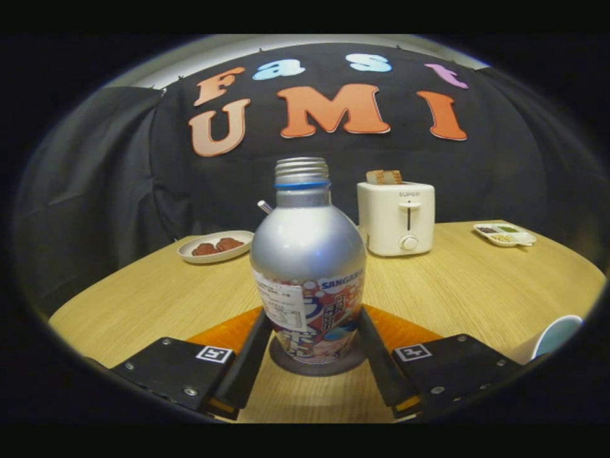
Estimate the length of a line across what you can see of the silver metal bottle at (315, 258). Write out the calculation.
True span: about 6.2 cm
Edges: (255, 275), (364, 245)
Span in the image = sqrt((364 - 255)^2 + (275 - 245)^2) = 113 px
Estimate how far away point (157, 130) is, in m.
0.799
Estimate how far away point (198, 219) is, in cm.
98.8
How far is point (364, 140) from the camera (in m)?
0.638
